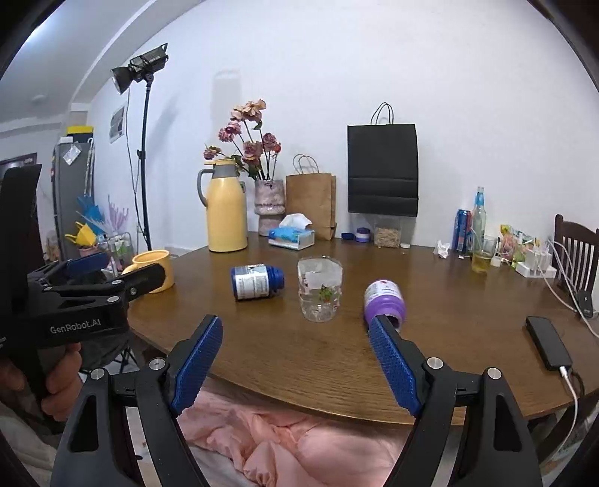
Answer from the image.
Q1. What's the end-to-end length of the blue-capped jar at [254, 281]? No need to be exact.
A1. 0.09m.

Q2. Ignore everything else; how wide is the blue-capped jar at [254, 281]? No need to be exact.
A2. 0.06m.

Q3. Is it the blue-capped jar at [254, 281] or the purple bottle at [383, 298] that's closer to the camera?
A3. The purple bottle.

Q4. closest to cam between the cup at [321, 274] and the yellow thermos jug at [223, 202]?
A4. The cup.

